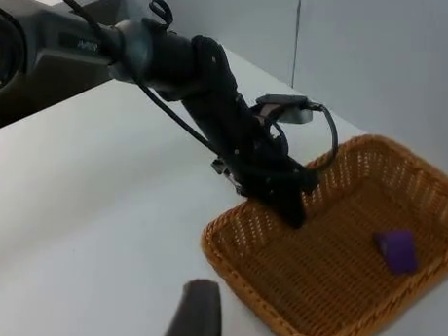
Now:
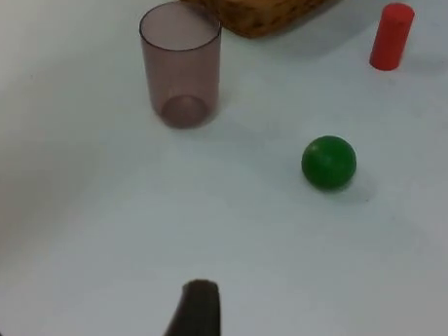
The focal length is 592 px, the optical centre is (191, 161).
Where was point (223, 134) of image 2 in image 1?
out of view
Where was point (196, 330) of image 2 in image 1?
on the gripper
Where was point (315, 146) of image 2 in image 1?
out of view
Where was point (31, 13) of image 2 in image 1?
[86, 302]
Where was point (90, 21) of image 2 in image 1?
[143, 320]
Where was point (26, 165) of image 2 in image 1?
out of view
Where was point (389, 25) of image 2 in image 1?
out of view
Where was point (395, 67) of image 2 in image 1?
out of view
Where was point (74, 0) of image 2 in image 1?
[129, 287]
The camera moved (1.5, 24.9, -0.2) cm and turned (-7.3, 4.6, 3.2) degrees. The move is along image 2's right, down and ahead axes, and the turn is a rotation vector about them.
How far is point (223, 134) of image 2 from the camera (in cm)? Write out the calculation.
In image 1: out of view, so can't triangulate
Depth by eye ≈ 54.3 cm
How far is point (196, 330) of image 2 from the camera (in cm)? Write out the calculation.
In image 1: it moves with the camera, so can't triangulate
Depth by eye ≈ 9.4 cm
